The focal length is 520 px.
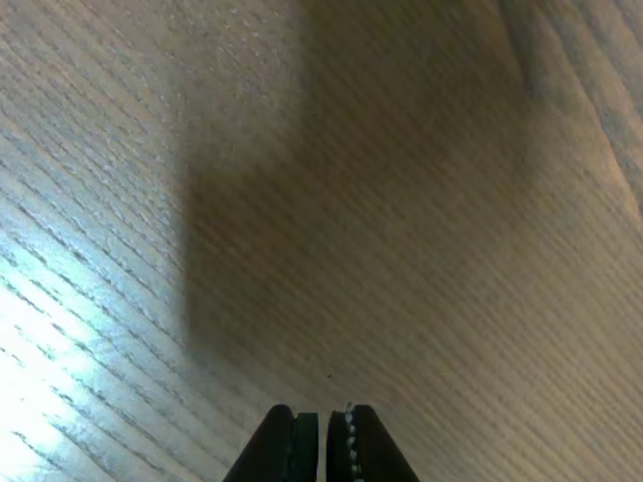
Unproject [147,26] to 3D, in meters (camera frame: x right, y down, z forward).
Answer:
(-0.046, -0.057, 0.139)

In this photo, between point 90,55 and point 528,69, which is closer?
point 90,55

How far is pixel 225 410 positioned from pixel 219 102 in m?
0.09

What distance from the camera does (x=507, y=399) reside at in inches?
7.24

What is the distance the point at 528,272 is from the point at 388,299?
2.04 inches

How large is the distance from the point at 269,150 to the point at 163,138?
0.097 ft

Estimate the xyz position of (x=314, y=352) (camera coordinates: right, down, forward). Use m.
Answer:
(-0.002, 0.035, 0.163)

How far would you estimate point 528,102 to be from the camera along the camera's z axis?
0.562 ft

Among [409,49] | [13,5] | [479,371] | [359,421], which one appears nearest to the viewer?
[359,421]

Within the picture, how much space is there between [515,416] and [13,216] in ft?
0.57

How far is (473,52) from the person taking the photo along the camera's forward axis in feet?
0.54

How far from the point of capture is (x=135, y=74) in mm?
140

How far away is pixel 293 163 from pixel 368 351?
2.53 inches

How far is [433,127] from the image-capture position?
164mm

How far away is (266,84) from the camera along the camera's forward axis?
0.489ft

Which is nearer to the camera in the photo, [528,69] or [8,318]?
[8,318]

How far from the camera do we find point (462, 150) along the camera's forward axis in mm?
167

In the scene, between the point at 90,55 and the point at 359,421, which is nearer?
the point at 359,421

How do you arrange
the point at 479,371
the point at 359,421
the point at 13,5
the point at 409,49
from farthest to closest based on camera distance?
the point at 479,371 → the point at 409,49 → the point at 13,5 → the point at 359,421

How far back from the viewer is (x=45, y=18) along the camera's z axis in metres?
0.13

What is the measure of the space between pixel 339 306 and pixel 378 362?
2.4 cm

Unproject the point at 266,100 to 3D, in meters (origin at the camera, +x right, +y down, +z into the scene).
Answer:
(-0.016, -0.040, 0.149)

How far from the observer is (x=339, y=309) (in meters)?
0.16
